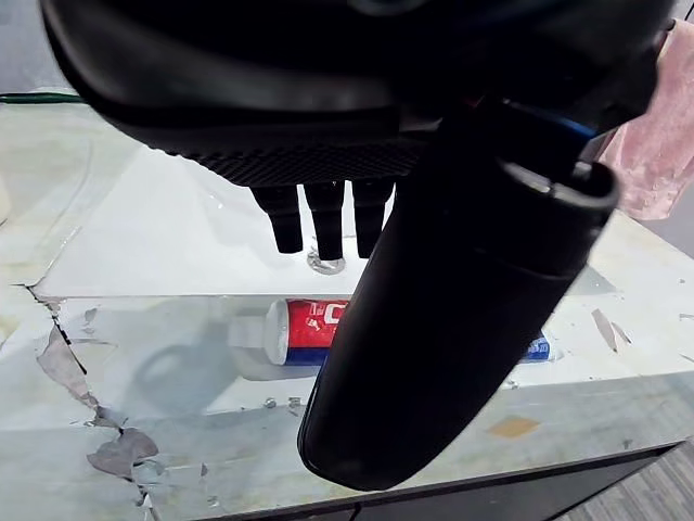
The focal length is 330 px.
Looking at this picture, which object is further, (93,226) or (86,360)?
(93,226)

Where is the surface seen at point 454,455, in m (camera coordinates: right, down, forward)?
(0.068, 0.133, 0.243)

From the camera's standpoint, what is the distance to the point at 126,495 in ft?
0.60

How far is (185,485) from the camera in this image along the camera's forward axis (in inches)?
7.50

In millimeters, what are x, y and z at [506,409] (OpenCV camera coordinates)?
(92, 86, 211)

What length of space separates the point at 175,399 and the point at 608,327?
0.30m

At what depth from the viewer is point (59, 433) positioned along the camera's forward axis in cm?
13.8

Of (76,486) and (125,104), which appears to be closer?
(125,104)

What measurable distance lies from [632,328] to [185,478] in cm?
33.7

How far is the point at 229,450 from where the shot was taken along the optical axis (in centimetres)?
17.4

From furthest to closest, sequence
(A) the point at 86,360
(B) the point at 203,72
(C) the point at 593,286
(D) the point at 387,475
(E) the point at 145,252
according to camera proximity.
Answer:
(C) the point at 593,286 → (E) the point at 145,252 → (A) the point at 86,360 → (D) the point at 387,475 → (B) the point at 203,72

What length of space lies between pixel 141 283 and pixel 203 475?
11.8 cm

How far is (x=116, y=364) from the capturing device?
0.525ft

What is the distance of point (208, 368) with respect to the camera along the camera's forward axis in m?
0.17

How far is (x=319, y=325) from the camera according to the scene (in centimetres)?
18.4

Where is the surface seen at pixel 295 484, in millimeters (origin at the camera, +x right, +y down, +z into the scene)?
(-45, 140, 220)

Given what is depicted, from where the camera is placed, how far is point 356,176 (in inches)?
3.16

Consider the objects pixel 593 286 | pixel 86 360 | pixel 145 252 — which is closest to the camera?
pixel 86 360

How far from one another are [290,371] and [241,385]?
0.03 m

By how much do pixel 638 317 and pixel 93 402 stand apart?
1.244 ft

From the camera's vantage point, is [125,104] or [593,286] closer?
[125,104]

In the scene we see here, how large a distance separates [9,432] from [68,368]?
0.03 meters

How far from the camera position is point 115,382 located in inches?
6.04
